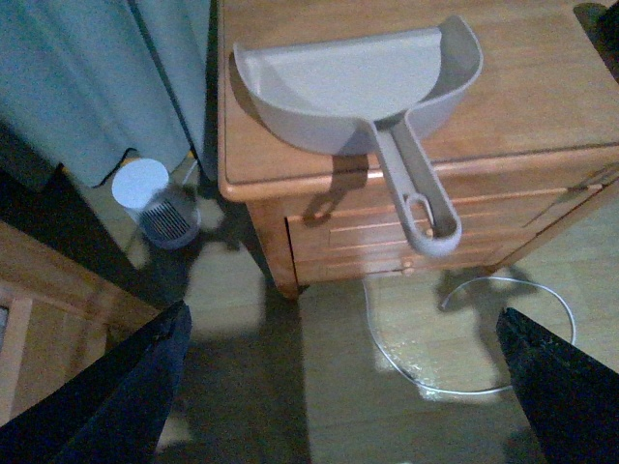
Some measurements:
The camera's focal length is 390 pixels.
the white lid width (real): 108 millimeters.
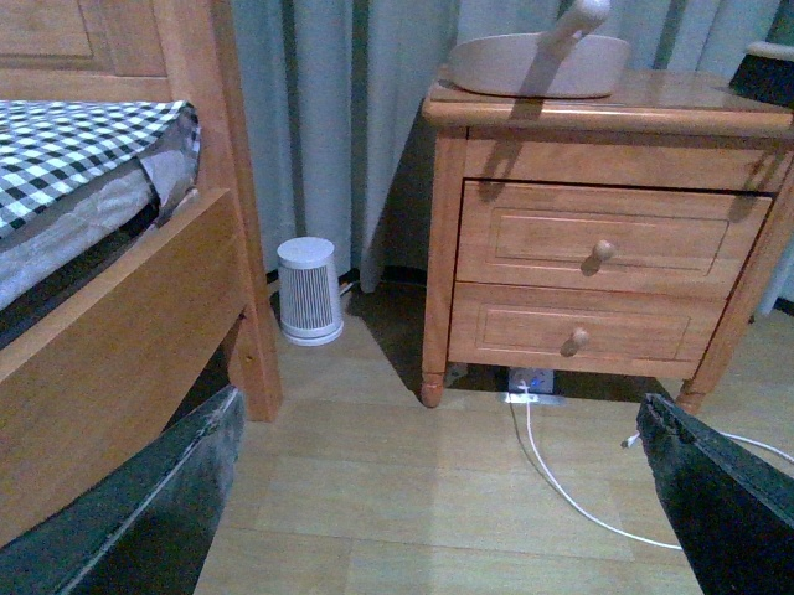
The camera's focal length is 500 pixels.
the small white heater width (real): 111 millimeters.
